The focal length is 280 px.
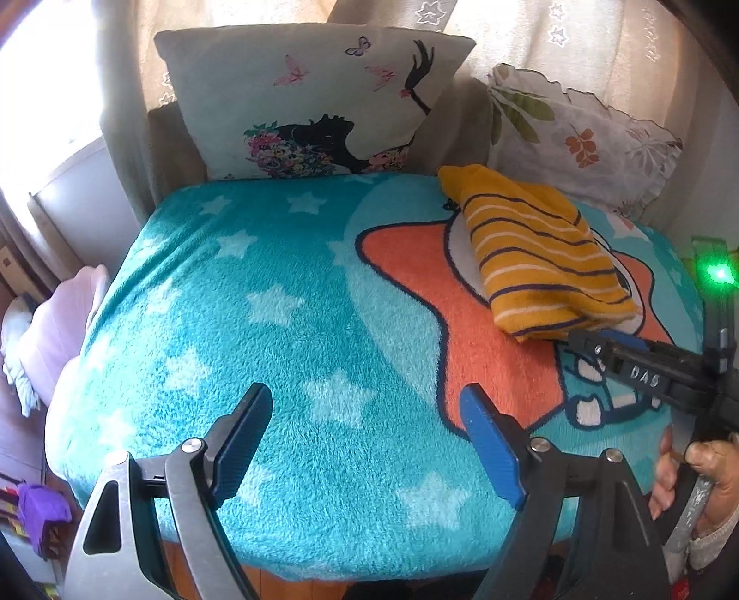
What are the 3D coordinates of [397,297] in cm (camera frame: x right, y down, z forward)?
(3.1, -1.1, 28.5)

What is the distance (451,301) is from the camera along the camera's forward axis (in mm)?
284

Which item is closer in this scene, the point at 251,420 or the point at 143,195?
the point at 251,420

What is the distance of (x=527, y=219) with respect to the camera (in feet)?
0.906

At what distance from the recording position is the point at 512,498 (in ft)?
0.201

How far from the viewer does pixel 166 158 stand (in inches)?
14.17

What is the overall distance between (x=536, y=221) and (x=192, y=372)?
0.404 meters

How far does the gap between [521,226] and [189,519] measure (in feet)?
1.094

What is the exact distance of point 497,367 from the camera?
0.243 m

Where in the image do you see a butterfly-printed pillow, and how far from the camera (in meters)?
(304, 102), 0.261 meters

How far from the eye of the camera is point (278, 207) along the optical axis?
36.4 centimetres

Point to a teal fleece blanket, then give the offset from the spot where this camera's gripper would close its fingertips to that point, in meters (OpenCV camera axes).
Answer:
(258, 286), offset (-0.116, -0.059, 0.158)

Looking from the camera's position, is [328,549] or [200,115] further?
[200,115]

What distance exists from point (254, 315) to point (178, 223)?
0.760ft

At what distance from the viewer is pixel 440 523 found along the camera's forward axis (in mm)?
167

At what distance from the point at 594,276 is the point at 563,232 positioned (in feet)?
0.218

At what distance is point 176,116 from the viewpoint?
0.311m

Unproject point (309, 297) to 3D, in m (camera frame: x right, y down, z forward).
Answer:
(-0.058, -0.011, 0.282)

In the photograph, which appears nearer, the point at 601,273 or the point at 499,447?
the point at 499,447
